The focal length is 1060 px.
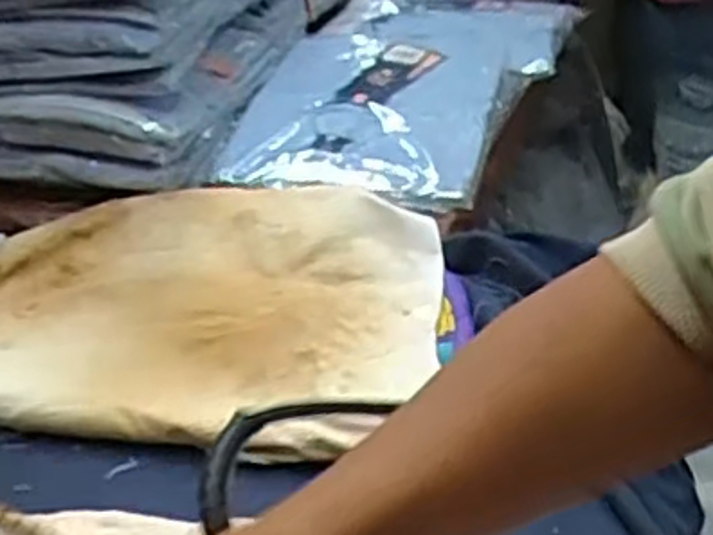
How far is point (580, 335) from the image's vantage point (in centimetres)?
34.7

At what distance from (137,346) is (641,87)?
3.635 feet

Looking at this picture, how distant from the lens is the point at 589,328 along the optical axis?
0.346 metres

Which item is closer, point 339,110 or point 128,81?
point 128,81

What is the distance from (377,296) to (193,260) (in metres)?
0.147

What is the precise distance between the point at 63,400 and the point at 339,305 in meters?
0.195

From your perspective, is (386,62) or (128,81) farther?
(386,62)

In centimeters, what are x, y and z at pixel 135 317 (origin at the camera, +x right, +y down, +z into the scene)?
(-15.3, 3.5, 73.3)

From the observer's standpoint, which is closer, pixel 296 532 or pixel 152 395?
pixel 296 532

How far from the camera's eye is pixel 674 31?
126.5 centimetres

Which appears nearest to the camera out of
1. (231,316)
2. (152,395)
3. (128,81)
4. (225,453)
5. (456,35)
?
(225,453)

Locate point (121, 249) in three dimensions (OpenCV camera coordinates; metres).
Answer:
(-0.180, -0.014, 0.809)

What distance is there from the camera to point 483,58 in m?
0.989

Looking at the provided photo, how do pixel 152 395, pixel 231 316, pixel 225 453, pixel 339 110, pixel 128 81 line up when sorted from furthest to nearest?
pixel 339 110, pixel 128 81, pixel 231 316, pixel 152 395, pixel 225 453

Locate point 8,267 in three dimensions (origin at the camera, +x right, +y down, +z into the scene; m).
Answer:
(-0.267, 0.000, 0.810)

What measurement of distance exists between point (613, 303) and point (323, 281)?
0.425 meters

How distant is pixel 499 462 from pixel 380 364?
12.84 inches

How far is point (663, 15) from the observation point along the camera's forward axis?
126.9 centimetres

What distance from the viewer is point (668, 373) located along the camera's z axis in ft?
1.145

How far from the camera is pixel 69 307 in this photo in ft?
2.513

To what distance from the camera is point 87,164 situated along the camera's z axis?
85.2cm

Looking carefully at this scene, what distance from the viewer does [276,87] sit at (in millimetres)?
983

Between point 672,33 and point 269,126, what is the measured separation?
595mm
